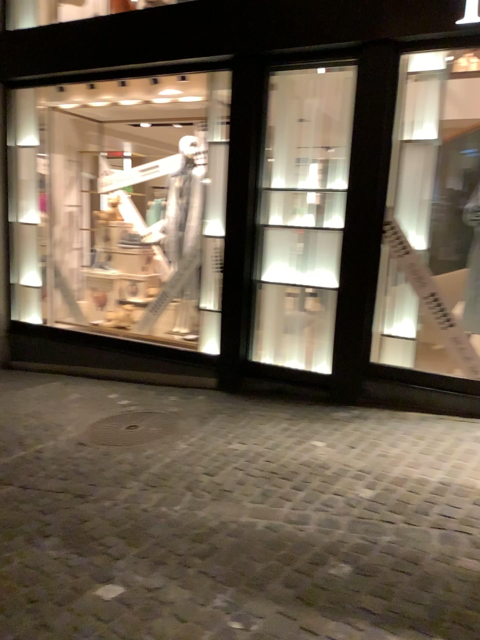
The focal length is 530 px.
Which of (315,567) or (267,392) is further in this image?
(267,392)

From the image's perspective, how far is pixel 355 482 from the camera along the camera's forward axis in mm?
2922

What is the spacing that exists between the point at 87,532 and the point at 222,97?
3.35 m

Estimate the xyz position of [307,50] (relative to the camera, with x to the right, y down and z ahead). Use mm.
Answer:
(496, -1905, 3859)

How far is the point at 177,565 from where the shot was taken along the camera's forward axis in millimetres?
2209

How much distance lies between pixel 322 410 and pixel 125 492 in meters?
1.72

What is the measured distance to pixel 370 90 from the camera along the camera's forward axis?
382 cm

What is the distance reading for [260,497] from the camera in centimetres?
281

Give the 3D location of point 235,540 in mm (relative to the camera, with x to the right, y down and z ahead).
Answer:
(-18, 1026, 2406)

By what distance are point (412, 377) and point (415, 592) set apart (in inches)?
86.5

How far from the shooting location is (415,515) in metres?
2.58

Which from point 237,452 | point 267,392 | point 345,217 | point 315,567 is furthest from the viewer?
point 267,392

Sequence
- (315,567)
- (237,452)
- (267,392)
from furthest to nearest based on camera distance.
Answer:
1. (267,392)
2. (237,452)
3. (315,567)

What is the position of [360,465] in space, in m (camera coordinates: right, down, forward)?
(0.71, 0.89, 3.12)

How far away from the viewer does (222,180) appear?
4379 mm

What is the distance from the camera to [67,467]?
10.7 ft

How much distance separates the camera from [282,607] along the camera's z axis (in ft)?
6.38

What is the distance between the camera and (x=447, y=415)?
3842mm

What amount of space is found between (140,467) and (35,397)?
1865 mm

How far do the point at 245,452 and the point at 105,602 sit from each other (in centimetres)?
152

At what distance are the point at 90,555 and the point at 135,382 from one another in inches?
106

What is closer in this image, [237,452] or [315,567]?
[315,567]
